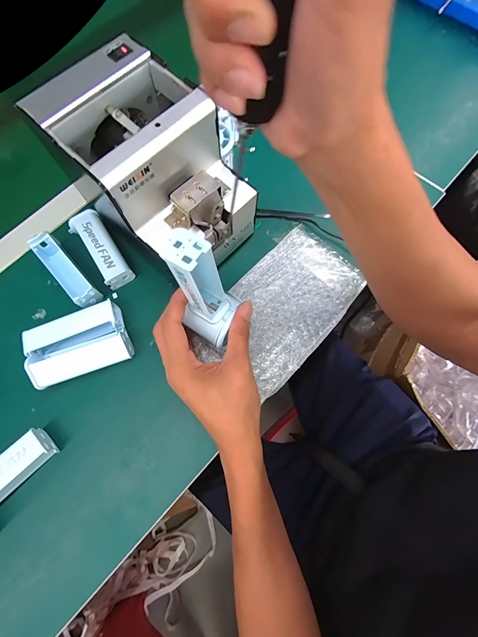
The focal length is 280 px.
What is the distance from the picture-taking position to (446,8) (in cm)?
46.3

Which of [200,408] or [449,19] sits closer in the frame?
[200,408]

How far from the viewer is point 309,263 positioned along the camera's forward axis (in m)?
0.36

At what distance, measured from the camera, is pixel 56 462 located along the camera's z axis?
29.8 centimetres

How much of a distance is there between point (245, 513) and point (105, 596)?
0.94m

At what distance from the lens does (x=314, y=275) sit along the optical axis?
0.35 metres

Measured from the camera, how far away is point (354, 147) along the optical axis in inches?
5.82

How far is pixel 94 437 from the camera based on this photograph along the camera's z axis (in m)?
0.31

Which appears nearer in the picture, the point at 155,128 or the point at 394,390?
the point at 155,128

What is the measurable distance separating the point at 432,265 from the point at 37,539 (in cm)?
43.8

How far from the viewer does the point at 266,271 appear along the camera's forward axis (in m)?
0.36

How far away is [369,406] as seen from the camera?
1.537ft

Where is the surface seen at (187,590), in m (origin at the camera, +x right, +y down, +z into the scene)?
(-0.154, 0.817, 0.854)

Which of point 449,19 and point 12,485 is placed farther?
point 449,19

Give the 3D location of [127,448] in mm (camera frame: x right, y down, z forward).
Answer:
(-118, 138, 302)

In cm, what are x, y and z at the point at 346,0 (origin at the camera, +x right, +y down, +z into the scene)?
(3.6, -10.7, 9.6)

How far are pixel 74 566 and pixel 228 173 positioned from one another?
0.43m

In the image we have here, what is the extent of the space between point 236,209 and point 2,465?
1.114ft

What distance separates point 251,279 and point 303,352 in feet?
0.36

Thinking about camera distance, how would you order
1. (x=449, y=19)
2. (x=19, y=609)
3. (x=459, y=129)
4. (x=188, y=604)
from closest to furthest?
(x=19, y=609)
(x=459, y=129)
(x=449, y=19)
(x=188, y=604)

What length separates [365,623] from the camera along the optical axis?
0.870 feet

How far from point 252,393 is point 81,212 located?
30.5 cm

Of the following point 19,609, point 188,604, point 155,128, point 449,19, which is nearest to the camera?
point 155,128
